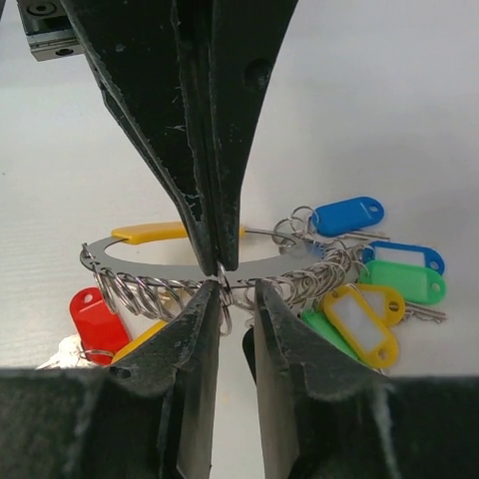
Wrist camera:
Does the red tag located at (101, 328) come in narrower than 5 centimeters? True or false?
true
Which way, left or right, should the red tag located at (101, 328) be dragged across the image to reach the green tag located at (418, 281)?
right
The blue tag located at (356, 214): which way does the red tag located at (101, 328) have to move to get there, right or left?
right
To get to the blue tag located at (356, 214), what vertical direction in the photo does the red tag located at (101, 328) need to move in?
up
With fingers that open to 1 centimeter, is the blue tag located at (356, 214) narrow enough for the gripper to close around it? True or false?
false
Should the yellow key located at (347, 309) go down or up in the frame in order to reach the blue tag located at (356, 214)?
up
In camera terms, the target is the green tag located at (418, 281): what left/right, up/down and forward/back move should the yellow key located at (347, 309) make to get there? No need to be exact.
4 centimeters to the right, then 1 centimeter up, then 1 centimeter forward
